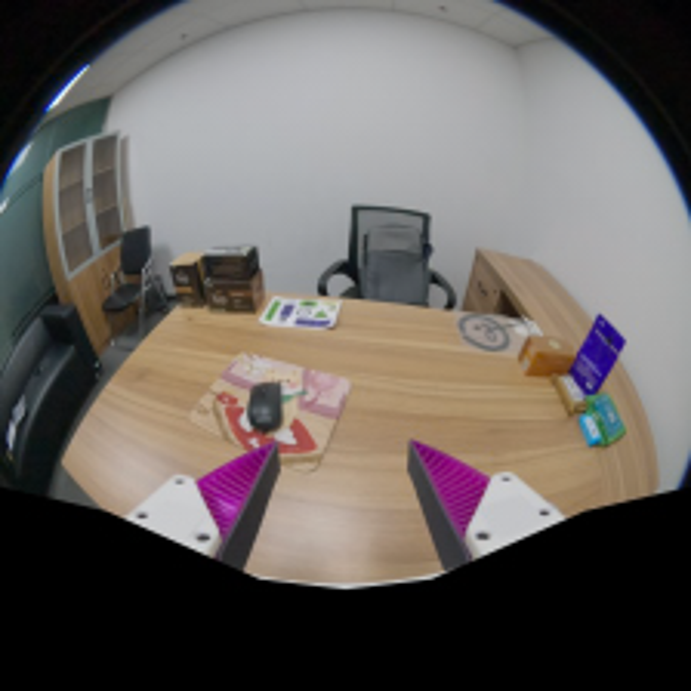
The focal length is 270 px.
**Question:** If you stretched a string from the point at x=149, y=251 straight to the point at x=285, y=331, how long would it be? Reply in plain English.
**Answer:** Straight-line distance, the point at x=149, y=251 to the point at x=285, y=331: 1.83 m.

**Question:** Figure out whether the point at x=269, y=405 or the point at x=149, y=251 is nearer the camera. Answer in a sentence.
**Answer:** Of the point at x=269, y=405 and the point at x=149, y=251, the one nearer the lens is the point at x=269, y=405.

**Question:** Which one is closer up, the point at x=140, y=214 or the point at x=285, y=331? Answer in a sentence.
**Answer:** Between the point at x=285, y=331 and the point at x=140, y=214, the nearer to the camera turns out to be the point at x=285, y=331.

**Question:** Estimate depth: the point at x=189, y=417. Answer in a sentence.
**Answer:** The z-distance from the camera to the point at x=189, y=417 is 0.42 m.

